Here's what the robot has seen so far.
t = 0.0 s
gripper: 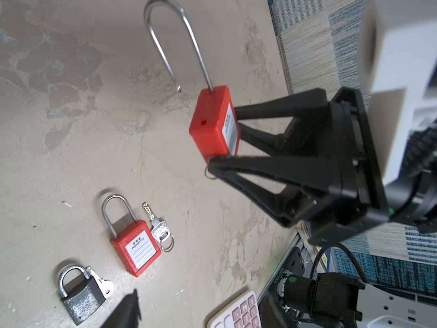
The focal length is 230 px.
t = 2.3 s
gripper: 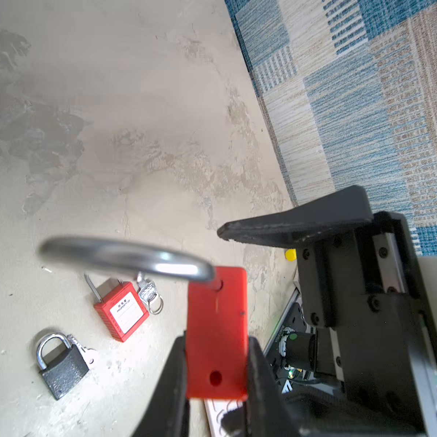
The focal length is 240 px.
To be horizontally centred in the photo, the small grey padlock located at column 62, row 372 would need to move right.
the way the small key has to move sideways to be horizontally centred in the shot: right.
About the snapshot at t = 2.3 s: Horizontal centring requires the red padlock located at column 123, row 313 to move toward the right.
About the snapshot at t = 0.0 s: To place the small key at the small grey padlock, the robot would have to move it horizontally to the left in the image.
